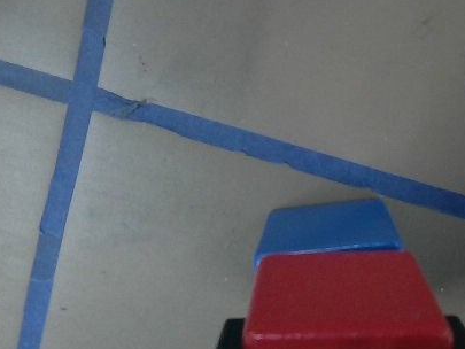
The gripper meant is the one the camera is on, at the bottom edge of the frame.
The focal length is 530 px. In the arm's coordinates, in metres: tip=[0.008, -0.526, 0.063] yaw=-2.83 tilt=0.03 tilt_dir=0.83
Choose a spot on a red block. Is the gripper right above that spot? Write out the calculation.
Red block: pixel (348, 336)
Where the gripper would land: (340, 346)
Gap right in the picture ~ 0.001 m
Gap up in the picture ~ 0.019 m
Picture right, in the arm's axes = (cos(yaw), sin(yaw)) = (cos(-2.83), sin(-2.83)) = (-0.952, -0.307)
Picture up, in the arm's axes = (-sin(yaw), cos(yaw)) = (0.307, -0.952)
Move = gap right * picture right + gap up * picture up = 0.001 * (-0.952, -0.307) + 0.019 * (0.307, -0.952) = (0.005, -0.018) m
Target = tip + move = (0.008, -0.526) + (0.005, -0.018) = (0.013, -0.544) m
Length of the move = sqrt(0.005**2 + (-0.018)**2) = 0.019 m
Lined up (within 0.02 m)? 0.019 < 0.02, so yes
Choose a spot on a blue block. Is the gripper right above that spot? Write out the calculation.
Blue block: pixel (361, 225)
Where the gripper would land: (340, 346)
Gap right in the picture ~ 0.010 m
Gap up in the picture ~ 0.028 m
Picture right, in the arm's axes = (cos(yaw), sin(yaw)) = (cos(-2.83), sin(-2.83)) = (-0.952, -0.307)
Picture up, in the arm's axes = (-sin(yaw), cos(yaw)) = (0.307, -0.952)
Move = gap right * picture right + gap up * picture up = 0.010 * (-0.952, -0.307) + 0.028 * (0.307, -0.952) = (-0.001, -0.030) m
Target = tip + move = (0.008, -0.526) + (-0.001, -0.030) = (0.007, -0.556) m
Length of the move = sqrt((-0.001)**2 + (-0.030)**2) = 0.030 m
Lined up (within 0.02 m)? 0.030 >= 0.02, so no
